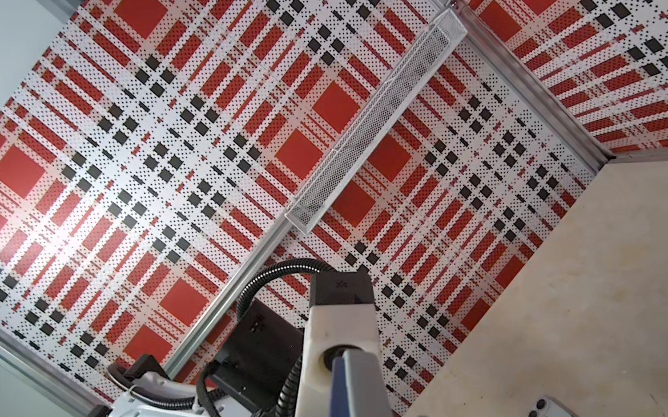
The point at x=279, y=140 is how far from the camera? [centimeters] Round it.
78 cm or so.
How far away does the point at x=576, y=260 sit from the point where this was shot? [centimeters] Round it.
61 cm from the camera.
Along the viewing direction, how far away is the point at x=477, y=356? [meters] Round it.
Depth: 0.67 m.
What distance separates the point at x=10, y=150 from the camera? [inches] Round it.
30 in.
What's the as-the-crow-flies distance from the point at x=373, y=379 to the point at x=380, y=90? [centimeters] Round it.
Roughly 69 cm.
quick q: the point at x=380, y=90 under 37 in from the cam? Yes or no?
Yes.
